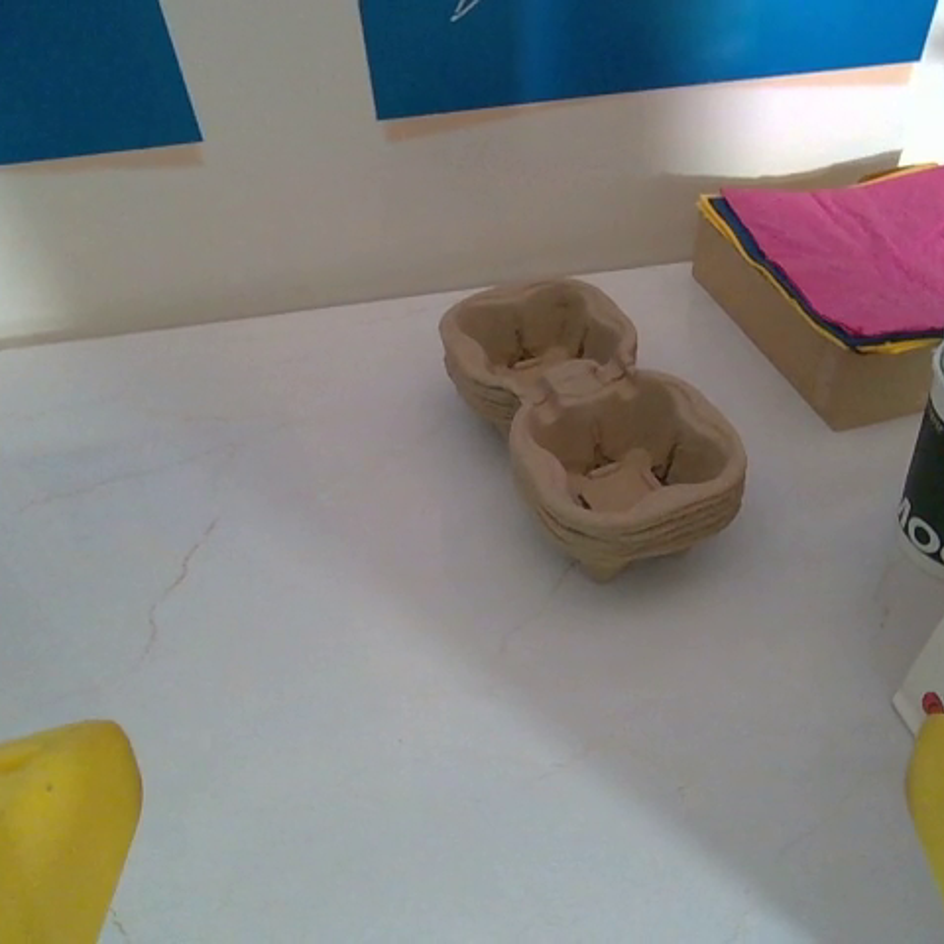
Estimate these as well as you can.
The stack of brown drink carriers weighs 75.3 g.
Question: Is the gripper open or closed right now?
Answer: The gripper is open, with its two fingers far apart.

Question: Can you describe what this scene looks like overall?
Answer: A stack of brown two-cup drink carriers sits on a pale surface against a light wall with blue sheets on it. To the right are a brown box topped with pink, blue and yellow napkins or cloths, and part of a black cup with white lettering. Two yellow gripper fingers show at the lower edges.

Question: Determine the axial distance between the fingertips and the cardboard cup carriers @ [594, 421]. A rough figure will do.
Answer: 32 centimetres.

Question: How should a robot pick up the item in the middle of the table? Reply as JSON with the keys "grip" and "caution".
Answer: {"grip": "close the fingers gently around the narrow middle or on opposite outer sides", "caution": "avoid squeezing hard, as the moulded material can crush, and keep the stacked layers together"}

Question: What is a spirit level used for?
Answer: A spirit level is used to check whether a surface is perfectly horizontal or vertical.

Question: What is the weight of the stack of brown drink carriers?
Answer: 75.3 g

